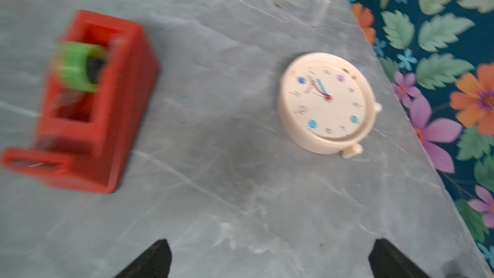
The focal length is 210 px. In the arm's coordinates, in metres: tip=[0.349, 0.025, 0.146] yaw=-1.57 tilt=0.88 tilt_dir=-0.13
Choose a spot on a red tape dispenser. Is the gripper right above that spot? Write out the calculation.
Red tape dispenser: pixel (103, 71)
Going straight down, the gripper lands at: (247, 236)
Gap right in the picture ≈ -0.136 m
Gap up in the picture ≈ 0.126 m
Picture right, in the arm's axes = (cos(yaw), sin(yaw)) = (cos(-1.57), sin(-1.57)) = (0.001, -1.000)
Picture up, in the arm's axes = (-sin(yaw), cos(yaw)) = (1.000, 0.001)
Move = gap right · picture right + gap up · picture up = -0.136 · (0.001, -1.000) + 0.126 · (1.000, 0.001) = (0.126, 0.136) m
New position = tip + move = (0.349, 0.025) + (0.126, 0.136) = (0.475, 0.161) m
Length of the move = √(0.126² + 0.136²) = 0.185 m
Lined up (within 0.02 m)? 0.185 ≥ 0.02, so no
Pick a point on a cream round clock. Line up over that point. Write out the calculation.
Cream round clock: pixel (328, 105)
Going straight down, the gripper lands at: (247, 236)
Gap right in the picture ≈ 0.094 m
Gap up in the picture ≈ 0.140 m
Picture right, in the arm's axes = (cos(yaw), sin(yaw)) = (cos(-1.57), sin(-1.57)) = (0.001, -1.000)
Picture up, in the arm's axes = (-sin(yaw), cos(yaw)) = (1.000, 0.001)
Move = gap right · picture right + gap up · picture up = 0.094 · (0.001, -1.000) + 0.140 · (1.000, 0.001) = (0.140, -0.094) m
New position = tip + move = (0.349, 0.025) + (0.140, -0.094) = (0.489, -0.069) m
Length of the move = √(0.140² + (-0.094)²) = 0.169 m
Lined up before the move (within 0.02 m)? 0.169 ≥ 0.02, so no
